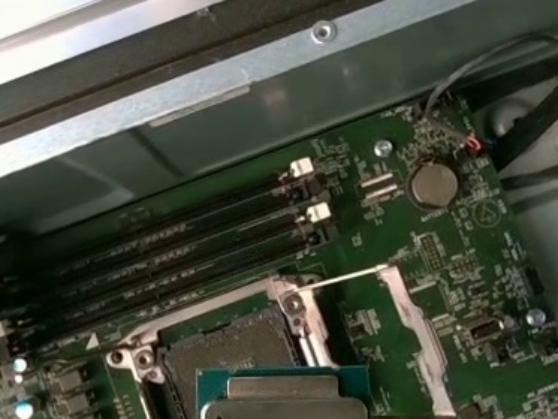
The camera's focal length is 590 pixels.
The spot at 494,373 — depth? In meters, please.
0.268 m.
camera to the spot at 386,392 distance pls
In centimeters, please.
26.6 cm.
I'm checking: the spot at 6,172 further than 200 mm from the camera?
No.
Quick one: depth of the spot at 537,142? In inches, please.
11.6 in.
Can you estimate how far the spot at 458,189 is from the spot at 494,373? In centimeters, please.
8.3 cm.
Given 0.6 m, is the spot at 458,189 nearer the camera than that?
Yes.
